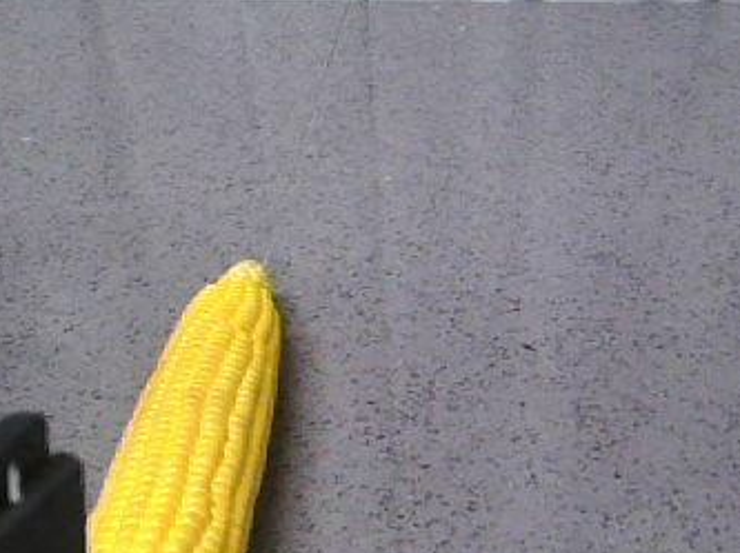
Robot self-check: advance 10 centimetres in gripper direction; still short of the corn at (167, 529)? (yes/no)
Yes.
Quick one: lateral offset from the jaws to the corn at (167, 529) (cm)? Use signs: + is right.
-7.7
